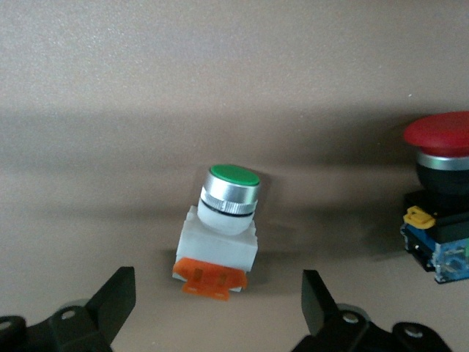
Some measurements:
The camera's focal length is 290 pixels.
> Of the two sideways gaps around the red-capped black button at pixel column 442, row 133, is the gap to the left border the smaller one?
[A] no [B] yes
[A] no
> A speaker who always confuses left and right asks for 'the left one' of the red-capped black button at pixel column 442, row 133 and the green button at pixel column 233, row 174 in this picture. Which do they actually want, the red-capped black button at pixel column 442, row 133 or the green button at pixel column 233, row 174?
[A] the green button [B] the red-capped black button
[B] the red-capped black button
